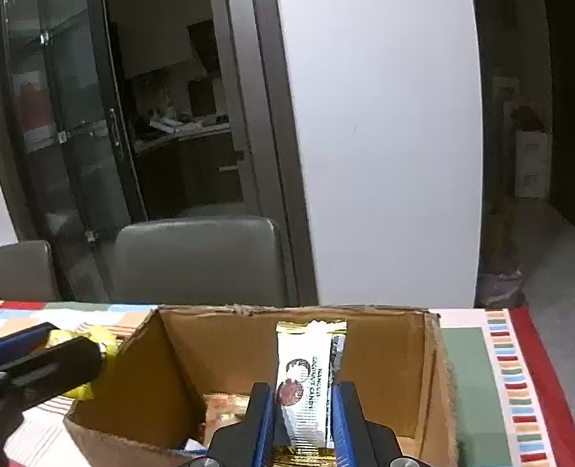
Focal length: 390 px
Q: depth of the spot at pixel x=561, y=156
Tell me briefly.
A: Maybe 2.50m.
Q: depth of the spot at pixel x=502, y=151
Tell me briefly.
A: Maybe 3.03m.
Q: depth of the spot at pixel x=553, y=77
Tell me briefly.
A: Maybe 2.44m.
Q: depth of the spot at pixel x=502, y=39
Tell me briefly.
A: Maybe 2.89m.
